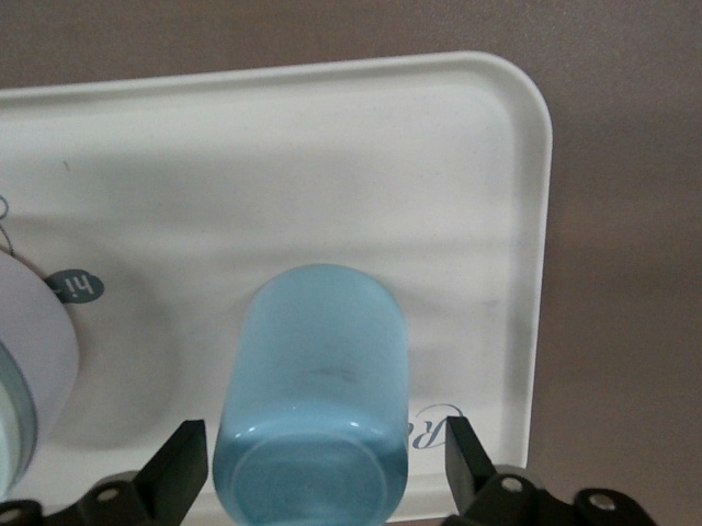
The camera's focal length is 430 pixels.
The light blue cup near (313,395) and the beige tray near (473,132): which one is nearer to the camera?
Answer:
light blue cup
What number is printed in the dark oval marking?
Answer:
114
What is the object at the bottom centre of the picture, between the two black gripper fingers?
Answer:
It is a light blue cup.
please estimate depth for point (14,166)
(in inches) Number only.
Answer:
6.5
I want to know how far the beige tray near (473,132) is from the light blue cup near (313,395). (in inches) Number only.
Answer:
4.5
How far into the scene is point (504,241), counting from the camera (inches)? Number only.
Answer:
7.1
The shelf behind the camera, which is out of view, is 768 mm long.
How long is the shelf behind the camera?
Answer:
768 mm
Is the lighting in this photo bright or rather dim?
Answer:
Rather dim
